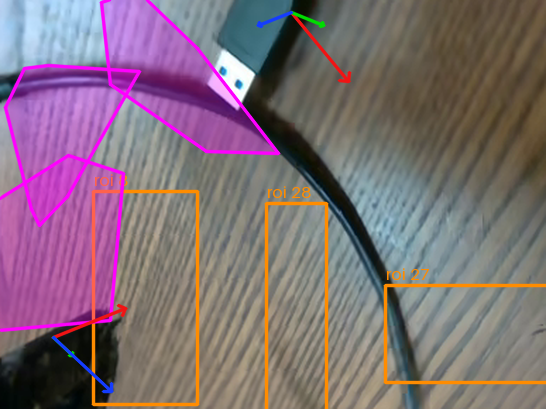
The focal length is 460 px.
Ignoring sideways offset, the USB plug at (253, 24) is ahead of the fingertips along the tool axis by 2 in.
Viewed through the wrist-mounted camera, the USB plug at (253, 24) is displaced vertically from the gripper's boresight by 2 in up.
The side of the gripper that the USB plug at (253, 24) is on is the left.
